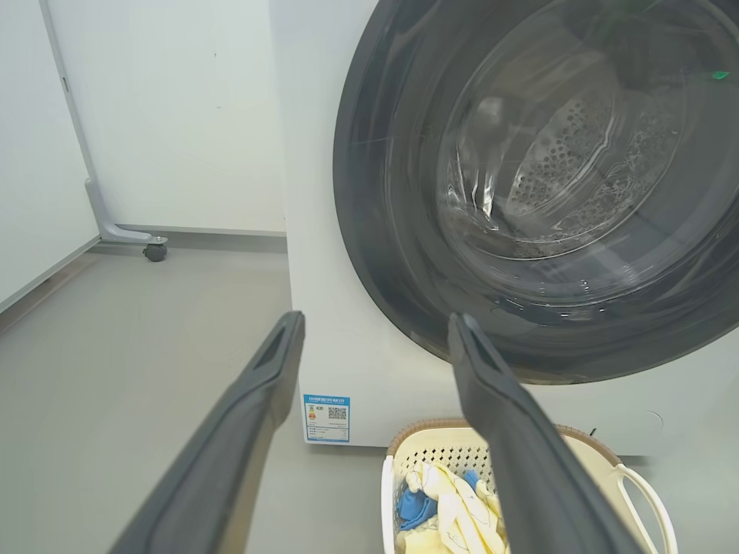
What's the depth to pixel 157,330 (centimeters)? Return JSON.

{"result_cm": 82.0}

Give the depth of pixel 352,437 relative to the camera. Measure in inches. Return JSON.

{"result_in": 22.0}

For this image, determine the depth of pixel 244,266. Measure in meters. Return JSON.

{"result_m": 1.049}

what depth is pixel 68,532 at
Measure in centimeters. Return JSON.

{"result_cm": 48.1}

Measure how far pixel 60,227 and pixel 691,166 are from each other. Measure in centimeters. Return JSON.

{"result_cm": 119.1}

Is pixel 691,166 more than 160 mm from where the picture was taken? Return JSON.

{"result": true}

